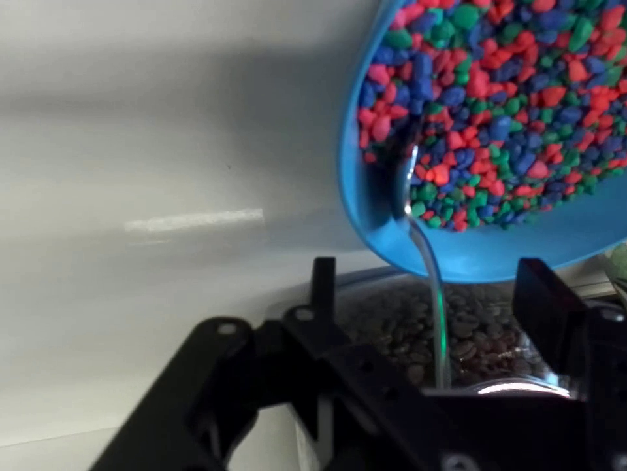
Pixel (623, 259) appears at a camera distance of 31.8 centimeters.
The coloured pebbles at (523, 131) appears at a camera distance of 19.2 centimeters.
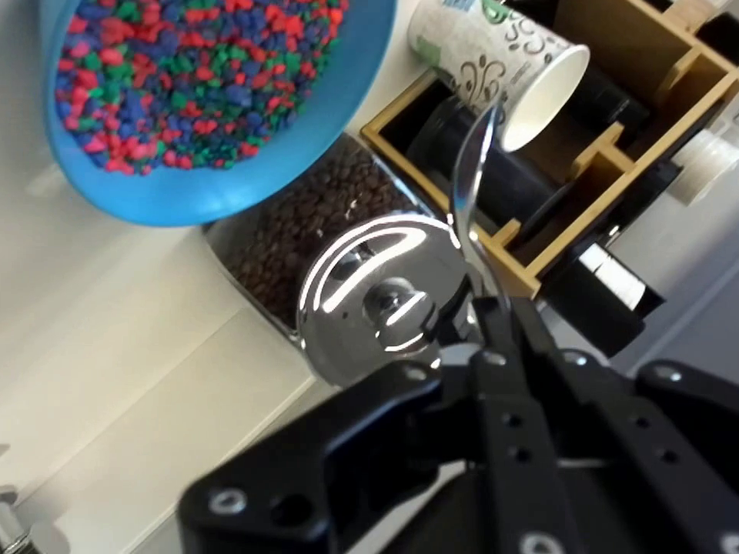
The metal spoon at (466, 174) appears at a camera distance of 17.6 centimeters.
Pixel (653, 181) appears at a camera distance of 45.1 centimeters.
